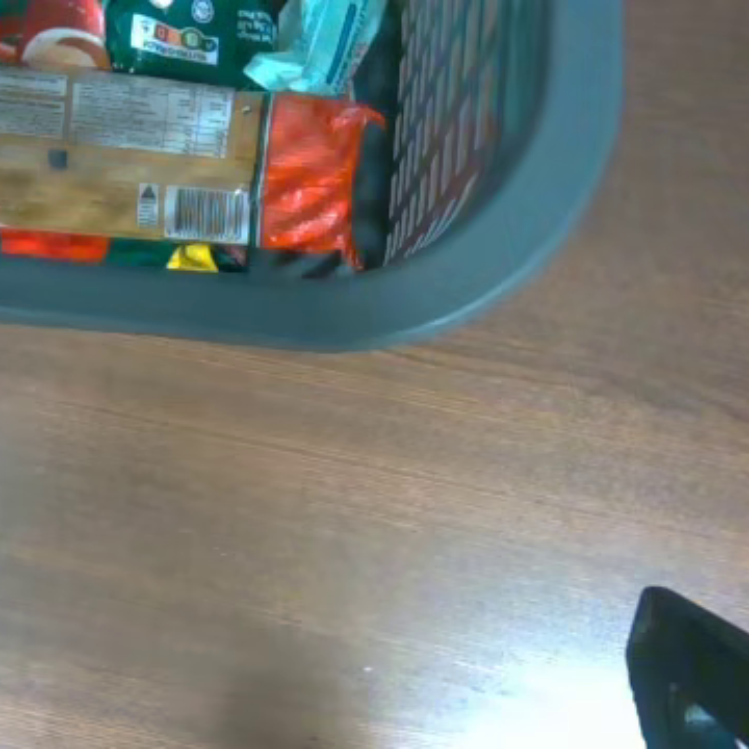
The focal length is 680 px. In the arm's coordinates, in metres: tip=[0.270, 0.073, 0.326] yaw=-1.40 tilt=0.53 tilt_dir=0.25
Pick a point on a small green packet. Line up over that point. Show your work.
Small green packet: pixel (184, 40)
Where the gripper would land: (323, 480)
Gap right in the image ≈ -0.074 m
Gap up in the image ≈ 0.237 m
Image right, in the arm's axes = (cos(yaw), sin(yaw)) = (cos(-1.40), sin(-1.40)) = (0.170, -0.985)
Image up, in the arm's axes = (-sin(yaw), cos(yaw)) = (0.985, 0.170)
Move = gap right · image right + gap up · image up = -0.074 · (0.170, -0.985) + 0.237 · (0.985, 0.170) = (0.221, 0.113) m
Target = tip + move = (0.270, 0.073) + (0.221, 0.113) = (0.491, 0.186) m
Length of the move = √(0.221² + 0.113²) = 0.248 m
Lined up to begin with (within 0.02 m)? 0.248 ≥ 0.02, so no
